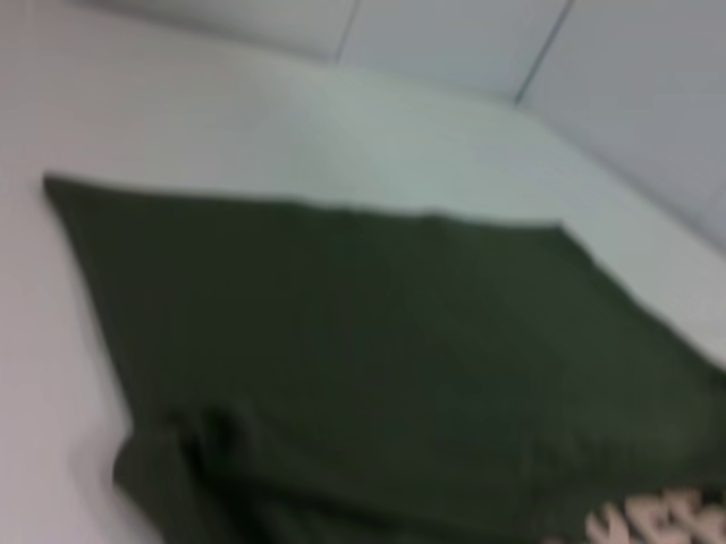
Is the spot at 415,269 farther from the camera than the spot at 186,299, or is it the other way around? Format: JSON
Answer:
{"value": "spot at 415,269"}
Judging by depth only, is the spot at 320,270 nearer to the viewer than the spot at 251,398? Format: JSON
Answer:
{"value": false}
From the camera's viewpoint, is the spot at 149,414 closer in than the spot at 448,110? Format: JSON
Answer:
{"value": true}
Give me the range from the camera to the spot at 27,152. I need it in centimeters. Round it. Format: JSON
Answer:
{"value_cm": 47}
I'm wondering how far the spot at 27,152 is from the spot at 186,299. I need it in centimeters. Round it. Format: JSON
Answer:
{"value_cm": 17}
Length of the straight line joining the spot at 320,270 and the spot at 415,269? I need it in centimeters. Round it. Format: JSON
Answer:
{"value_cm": 9}
